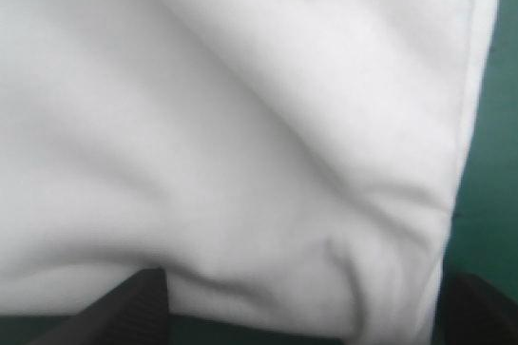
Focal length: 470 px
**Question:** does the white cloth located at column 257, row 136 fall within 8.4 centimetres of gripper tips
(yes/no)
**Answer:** yes

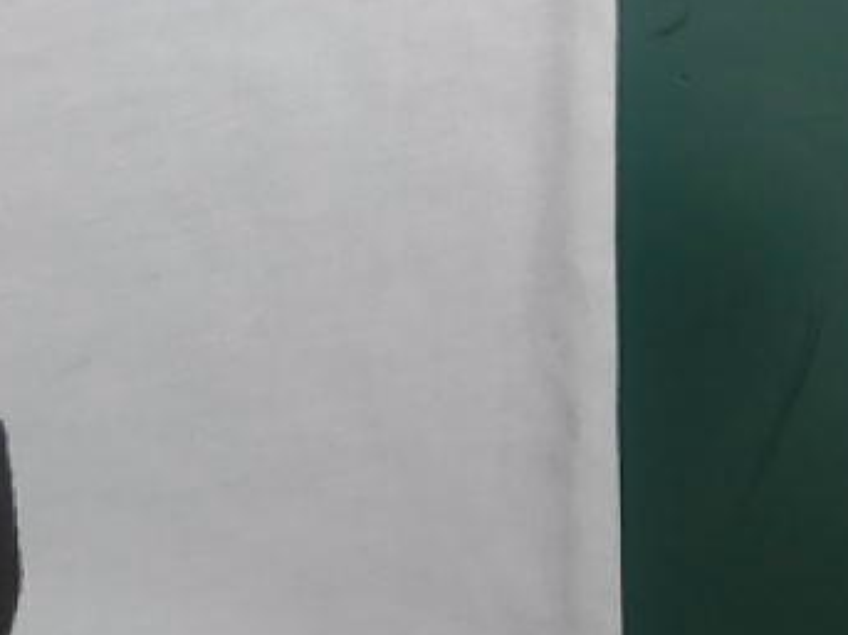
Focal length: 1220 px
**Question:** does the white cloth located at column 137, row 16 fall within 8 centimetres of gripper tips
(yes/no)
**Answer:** no

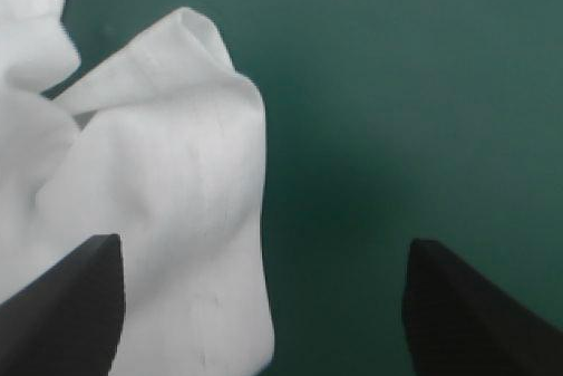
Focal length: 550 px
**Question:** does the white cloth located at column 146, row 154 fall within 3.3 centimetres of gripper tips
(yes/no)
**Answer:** no

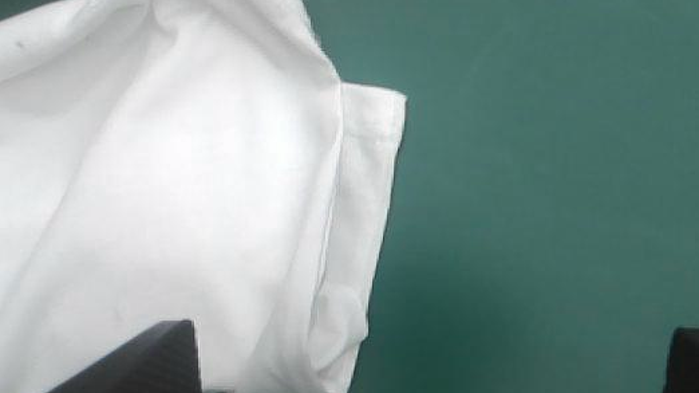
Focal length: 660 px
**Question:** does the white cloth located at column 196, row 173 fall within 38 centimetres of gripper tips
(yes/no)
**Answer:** yes

